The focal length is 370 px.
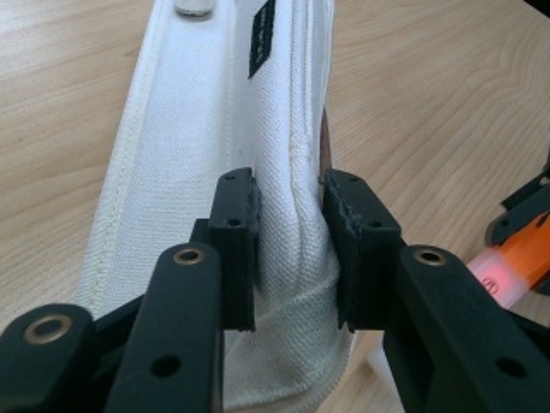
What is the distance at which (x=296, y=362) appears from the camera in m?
0.093

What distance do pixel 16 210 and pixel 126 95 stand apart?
0.088 meters

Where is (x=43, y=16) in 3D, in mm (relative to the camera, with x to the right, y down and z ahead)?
(-143, -117, 225)

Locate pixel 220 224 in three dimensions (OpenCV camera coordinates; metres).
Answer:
(-0.012, 0.004, 0.081)

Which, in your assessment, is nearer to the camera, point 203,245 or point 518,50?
point 203,245

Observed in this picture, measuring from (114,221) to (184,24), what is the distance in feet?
0.476

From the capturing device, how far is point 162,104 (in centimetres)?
20.7

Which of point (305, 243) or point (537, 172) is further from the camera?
point (537, 172)

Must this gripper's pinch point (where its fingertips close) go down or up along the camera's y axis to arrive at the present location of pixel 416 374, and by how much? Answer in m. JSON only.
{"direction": "down", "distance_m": 0.029}

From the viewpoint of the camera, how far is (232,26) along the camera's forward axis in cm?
24.3

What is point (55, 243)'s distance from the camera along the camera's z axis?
16.0 cm

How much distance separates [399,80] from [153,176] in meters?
0.215

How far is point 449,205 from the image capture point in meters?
0.244

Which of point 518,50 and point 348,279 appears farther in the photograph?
point 518,50

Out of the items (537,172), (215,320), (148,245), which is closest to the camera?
(215,320)

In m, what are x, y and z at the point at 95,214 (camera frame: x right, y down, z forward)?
(-0.084, 0.004, 0.171)

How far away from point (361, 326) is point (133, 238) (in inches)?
4.62

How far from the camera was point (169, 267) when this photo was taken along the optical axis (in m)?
0.072

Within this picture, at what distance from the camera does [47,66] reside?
8.13 inches

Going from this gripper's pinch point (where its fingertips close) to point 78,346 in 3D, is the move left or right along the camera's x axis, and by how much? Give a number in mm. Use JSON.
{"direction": "left", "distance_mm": 36}

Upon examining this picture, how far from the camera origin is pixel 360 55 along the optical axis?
11.85 inches

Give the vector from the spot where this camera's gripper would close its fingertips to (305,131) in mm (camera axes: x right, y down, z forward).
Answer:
(2, -25, 1)

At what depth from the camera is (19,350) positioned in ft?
0.174

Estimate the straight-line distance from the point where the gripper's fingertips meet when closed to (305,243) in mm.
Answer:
19

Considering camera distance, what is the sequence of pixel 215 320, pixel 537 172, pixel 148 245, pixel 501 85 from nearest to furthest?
1. pixel 215 320
2. pixel 148 245
3. pixel 537 172
4. pixel 501 85

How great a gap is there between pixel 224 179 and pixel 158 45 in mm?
164

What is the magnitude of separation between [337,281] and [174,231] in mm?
101
